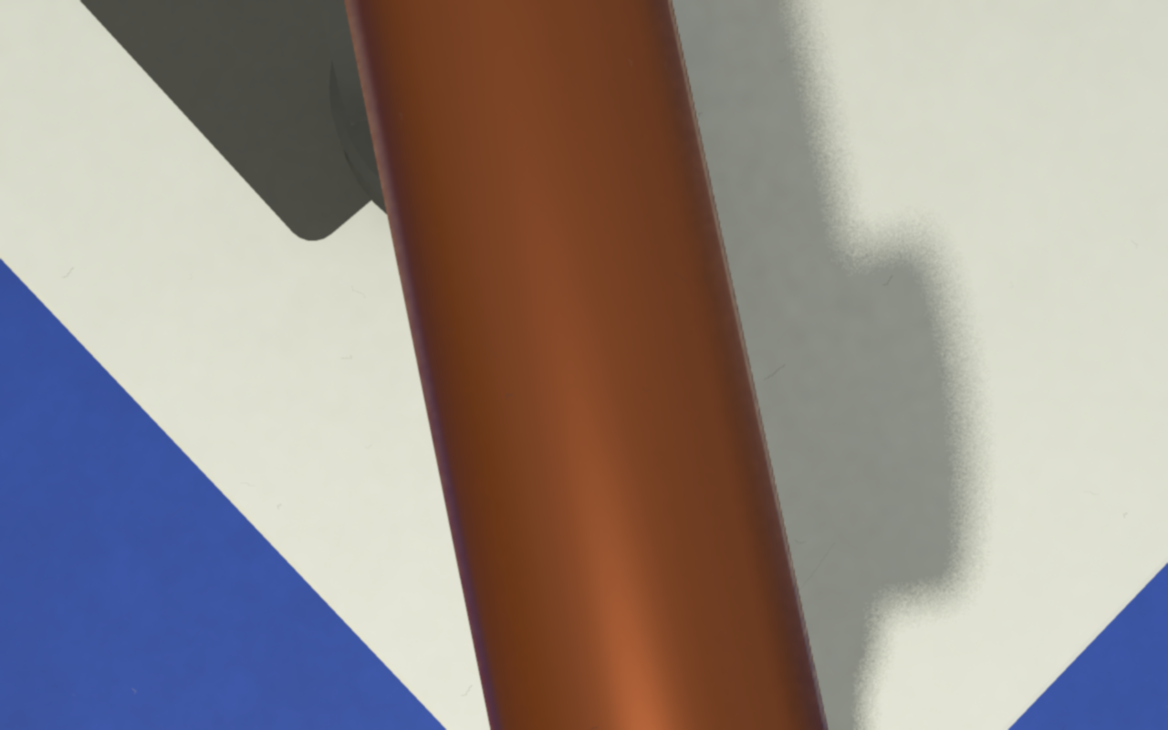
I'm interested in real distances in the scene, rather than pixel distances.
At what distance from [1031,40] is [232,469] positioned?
0.40 m

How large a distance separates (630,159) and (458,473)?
8.2 centimetres

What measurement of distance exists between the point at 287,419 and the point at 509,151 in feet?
1.37

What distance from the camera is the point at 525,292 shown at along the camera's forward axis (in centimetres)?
43.7

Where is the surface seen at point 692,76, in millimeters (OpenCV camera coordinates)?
(48, -128, 874)

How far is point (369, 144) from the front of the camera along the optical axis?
2.719ft

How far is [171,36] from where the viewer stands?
87.9 centimetres

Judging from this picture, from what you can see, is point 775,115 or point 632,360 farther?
point 775,115

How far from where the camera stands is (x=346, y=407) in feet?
2.75

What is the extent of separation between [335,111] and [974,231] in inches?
11.02

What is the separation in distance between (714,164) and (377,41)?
419 mm

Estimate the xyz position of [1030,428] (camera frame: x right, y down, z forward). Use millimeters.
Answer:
(189, 27, 834)

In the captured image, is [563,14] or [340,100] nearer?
[563,14]

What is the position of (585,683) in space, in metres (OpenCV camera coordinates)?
(0.000, 0.070, 0.432)

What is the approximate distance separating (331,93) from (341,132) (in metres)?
0.02

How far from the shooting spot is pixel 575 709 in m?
0.43

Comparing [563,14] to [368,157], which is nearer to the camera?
[563,14]

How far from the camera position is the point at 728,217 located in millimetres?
858

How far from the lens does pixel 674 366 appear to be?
1.442 feet

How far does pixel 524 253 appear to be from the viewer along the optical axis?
43.7 centimetres

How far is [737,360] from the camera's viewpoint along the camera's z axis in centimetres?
45.6
